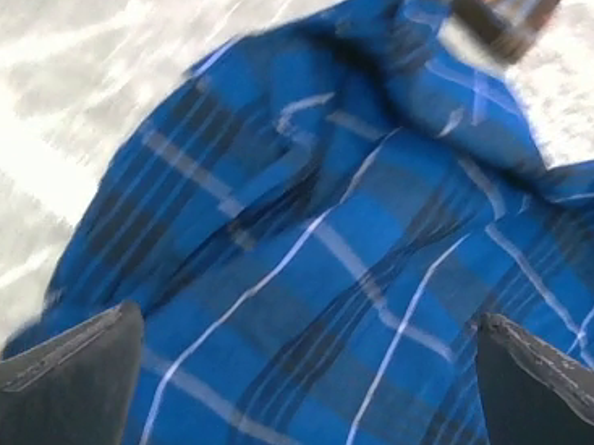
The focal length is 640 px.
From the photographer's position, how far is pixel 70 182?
348mm

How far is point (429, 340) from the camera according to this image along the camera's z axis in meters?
0.414

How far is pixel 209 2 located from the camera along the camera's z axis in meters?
0.389

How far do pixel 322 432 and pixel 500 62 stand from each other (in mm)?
298

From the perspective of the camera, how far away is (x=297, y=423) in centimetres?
36.8

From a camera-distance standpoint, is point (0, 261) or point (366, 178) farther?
point (366, 178)

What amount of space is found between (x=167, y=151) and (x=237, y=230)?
2.35 inches

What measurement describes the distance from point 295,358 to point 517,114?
0.685ft

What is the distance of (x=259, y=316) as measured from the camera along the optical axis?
0.350 metres

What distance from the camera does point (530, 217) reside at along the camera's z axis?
1.503 ft

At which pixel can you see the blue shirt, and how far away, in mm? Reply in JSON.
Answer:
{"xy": [352, 343], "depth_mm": 392}

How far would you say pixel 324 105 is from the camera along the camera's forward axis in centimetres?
40.6

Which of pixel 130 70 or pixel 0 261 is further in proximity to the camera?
pixel 130 70

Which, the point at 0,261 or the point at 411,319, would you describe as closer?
the point at 0,261

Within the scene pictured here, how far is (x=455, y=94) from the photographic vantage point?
0.381 m

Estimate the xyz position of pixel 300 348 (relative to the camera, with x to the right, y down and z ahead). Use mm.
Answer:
(2, 75, 375)

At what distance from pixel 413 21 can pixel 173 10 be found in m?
0.143

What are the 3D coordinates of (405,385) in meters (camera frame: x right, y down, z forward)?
(0.070, 0.106, 0.402)
